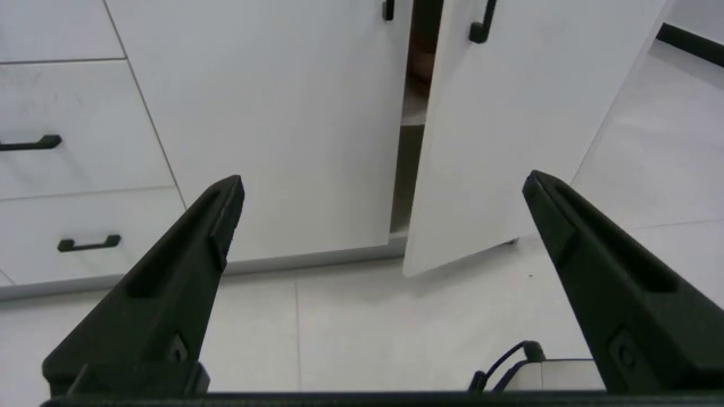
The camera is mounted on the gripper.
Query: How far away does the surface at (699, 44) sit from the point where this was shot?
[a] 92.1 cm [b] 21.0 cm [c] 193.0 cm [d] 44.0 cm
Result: [c]
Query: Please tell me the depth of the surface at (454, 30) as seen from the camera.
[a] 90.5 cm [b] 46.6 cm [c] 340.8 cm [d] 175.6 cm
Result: [b]
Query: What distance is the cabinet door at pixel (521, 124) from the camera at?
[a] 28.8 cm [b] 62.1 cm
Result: [b]
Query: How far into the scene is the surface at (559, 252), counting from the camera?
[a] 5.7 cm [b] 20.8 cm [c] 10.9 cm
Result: [c]
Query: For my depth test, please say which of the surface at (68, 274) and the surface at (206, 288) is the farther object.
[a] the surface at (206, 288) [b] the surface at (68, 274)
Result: [b]
